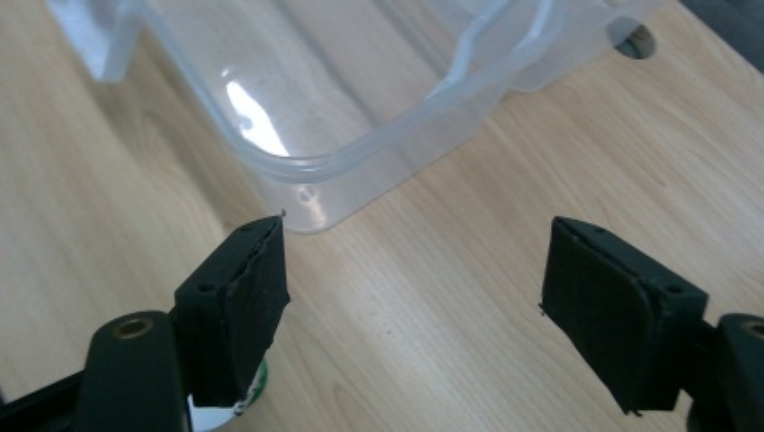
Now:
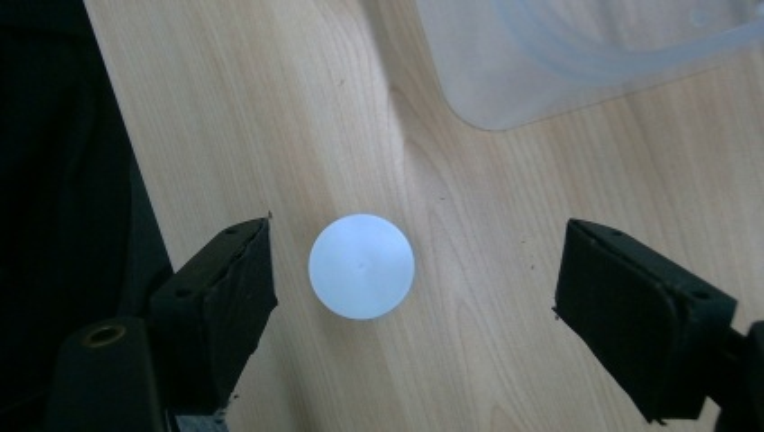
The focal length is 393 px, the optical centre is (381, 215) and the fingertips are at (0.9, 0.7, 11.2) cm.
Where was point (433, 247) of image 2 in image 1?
[297, 346]
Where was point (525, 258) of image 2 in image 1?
[379, 326]
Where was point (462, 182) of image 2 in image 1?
[305, 281]
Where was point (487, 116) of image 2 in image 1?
[311, 222]
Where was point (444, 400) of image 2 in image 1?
out of view
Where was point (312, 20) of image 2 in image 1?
[146, 193]
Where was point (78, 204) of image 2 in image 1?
out of view
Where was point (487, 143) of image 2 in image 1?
[317, 243]
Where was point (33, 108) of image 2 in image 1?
out of view
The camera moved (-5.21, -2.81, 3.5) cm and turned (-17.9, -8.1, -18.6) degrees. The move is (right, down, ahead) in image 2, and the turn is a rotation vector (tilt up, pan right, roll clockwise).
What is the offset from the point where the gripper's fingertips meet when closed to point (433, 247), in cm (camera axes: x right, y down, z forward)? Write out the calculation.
In image 1: (297, 346)
Lens distortion: small
Without the rotation = (297, 346) rotated by (17.9, 8.1, 18.6) degrees = (340, 197)
Shift in x = 340 - 433 = -93 px
Pixels from centre = 340 - 381 = -41 px
Depth = (focal length · move right - pixels from centre · move ahead) / shift = (393 · (-5.21) - (-41) · 3.5) / (-93) = (-2047.53 - (-143.5)) / (-93) = -1904.03 / (-93) = 20.5 cm
Right of the camera = (x - centre x) · depth / focal length = (433 - 381) · 20.5 / 393 = 2.7 cm
Down from the camera = (y - centre y) · depth / focal length = (247 - 215) · 20.5 / 393 = 1.7 cm
From the fingertips = (right, down, depth) - fingertips = (2.7, 1.7, 20.5) - (0.9, 0.7, 11.2) = (1.8, 1.0, 9.3) cm
Between the fingers? no
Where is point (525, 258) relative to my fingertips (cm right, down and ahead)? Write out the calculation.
In image 1: (379, 326)
Lens distortion: small
Without the rotation = (379, 326) rotated by (17.9, 8.1, 18.6) degrees = (419, 205)
Shift in x = 419 - 525 = -106 px
Pixels from centre = 419 - 381 = 38 px
Depth = (focal length · move right - pixels from centre · move ahead) / shift = (393 · (-5.21) - 38 · 3.5) / (-106) = (-2047.53 - 133) / (-106) = -2180.53 / (-106) = 20.6 cm
Right of the camera = (x - centre x) · depth / focal length = (525 - 381) · 20.6 / 393 = 7.5 cm
Down from the camera = (y - centre y) · depth / focal length = (258 - 215) · 20.6 / 393 = 2.3 cm
From the fingertips = (right, down, depth) - fingertips = (7.5, 2.3, 20.6) - (0.9, 0.7, 11.2) = (6.6, 1.6, 9.4) cm
Between the fingers? no
